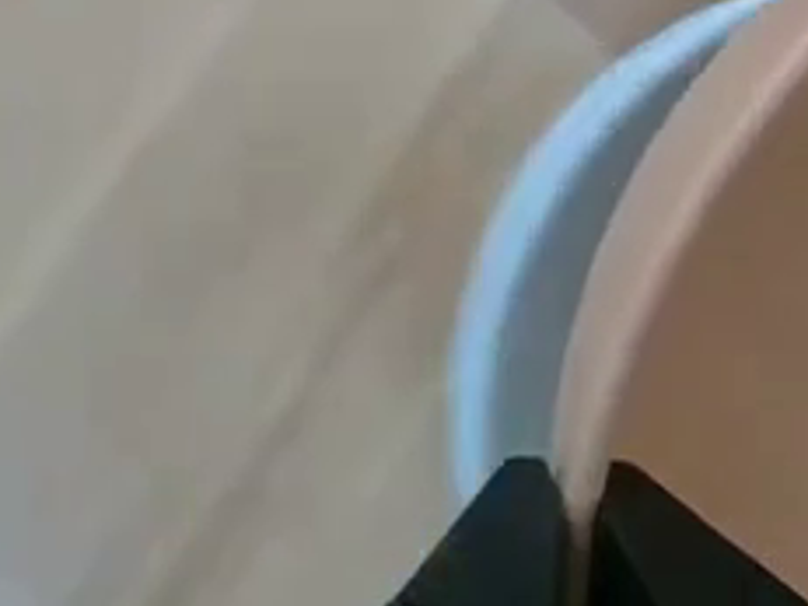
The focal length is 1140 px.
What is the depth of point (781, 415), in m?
0.120
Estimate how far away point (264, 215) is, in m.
0.253
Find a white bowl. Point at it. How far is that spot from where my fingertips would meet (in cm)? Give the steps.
Where the fingertips would meet: at (589, 520), depth: about 11.0 cm
White bowl: at (540, 239), depth: about 26.4 cm
Ahead = object depth - fingertip depth = 26.4 - 11.0 = 15.4 cm
Right of the fingertips: about 0.3 cm
Down from the fingertips: about -3.8 cm
Straight-line distance = sqrt(ahead^2 + right^2 + down^2) = sqrt(15.4^2 + 0.3^2 + (-3.8)^2) = 15.9 cm
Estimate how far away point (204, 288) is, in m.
0.254
